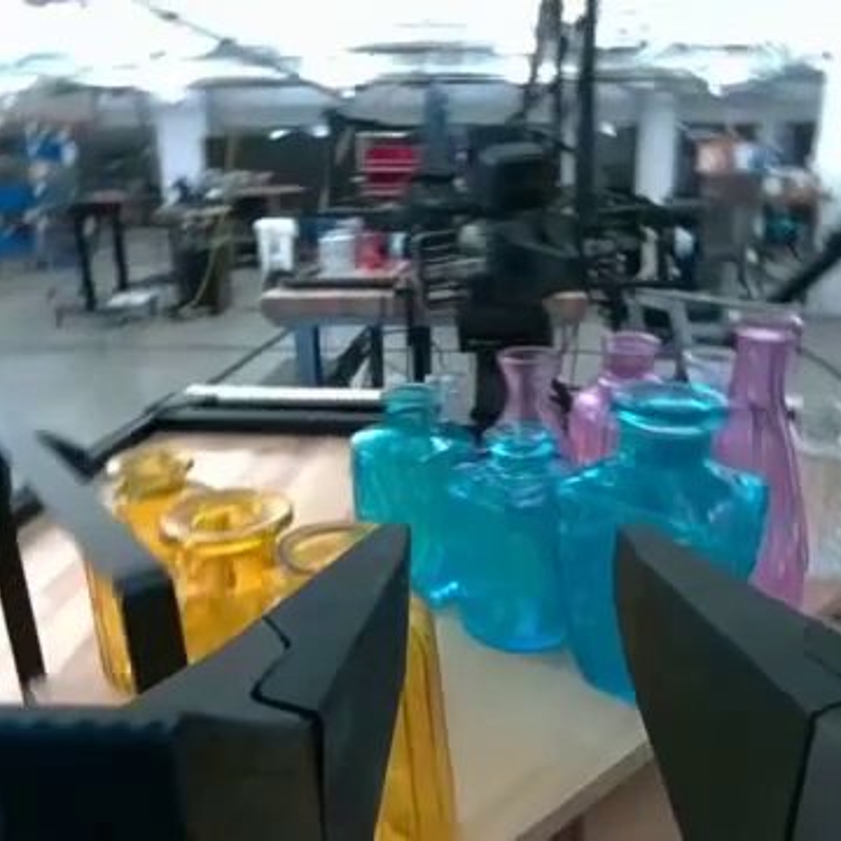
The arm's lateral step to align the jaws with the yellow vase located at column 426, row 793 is two centimetres left.
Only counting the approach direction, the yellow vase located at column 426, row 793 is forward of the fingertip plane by eight centimetres.
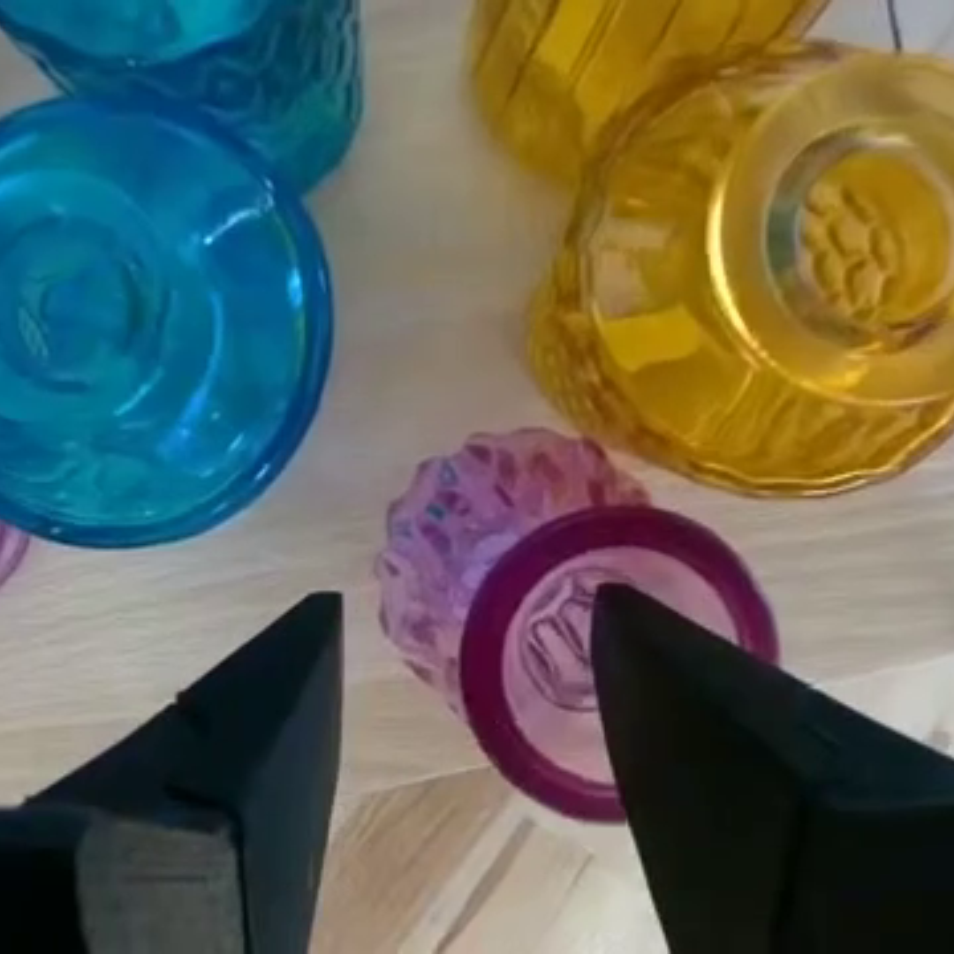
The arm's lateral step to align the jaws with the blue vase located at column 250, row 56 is three centimetres left.
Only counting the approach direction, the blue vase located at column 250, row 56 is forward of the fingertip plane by five centimetres.
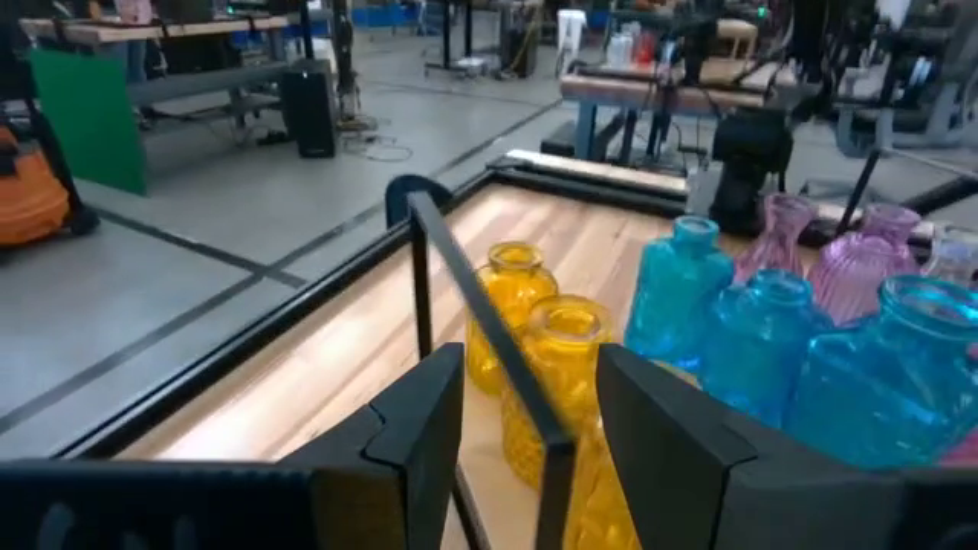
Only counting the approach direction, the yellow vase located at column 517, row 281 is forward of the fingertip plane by twenty centimetres.
